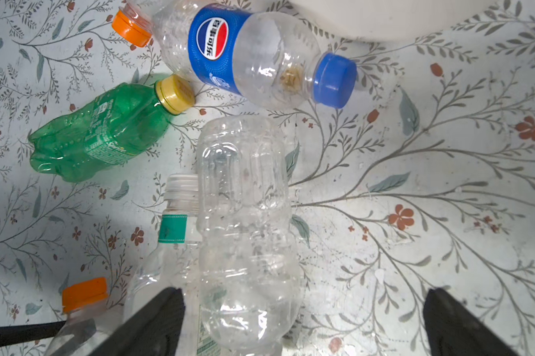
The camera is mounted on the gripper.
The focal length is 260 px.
If the orange cap at (87, 292) and the blue-capped bottle at (256, 55) swapped places, on which side of the orange cap at (87, 292) would the blue-capped bottle at (256, 55) then be in the image, left or right?
Options: left | right
=> left
So that the arms' paths don't cross, which object should the right-hand arm in the image handle, the green bottle at (95, 138) or the blue-capped bottle at (256, 55)?
Options: the green bottle | the blue-capped bottle
=> the blue-capped bottle
A caption banner slides in from one edge of the photo. From which edge, bottom or top, must it come to cover the green bottle at (95, 138) before the orange cap at (87, 292)?
Options: top | bottom
=> top
Which way should I slide the crop box to centre the orange cap at (87, 292), right or left?
Options: right | left
=> left
Suppose a toy car drives from the green bottle at (95, 138) straight to the photo's left side. Does it have to cross the middle of the photo?
Options: no | yes
=> no
If each object's y is its pixel distance from the top edge of the image, which is nearer zero, the green bottle at (95, 138) or the blue-capped bottle at (256, 55)?
Options: the green bottle | the blue-capped bottle
=> the blue-capped bottle
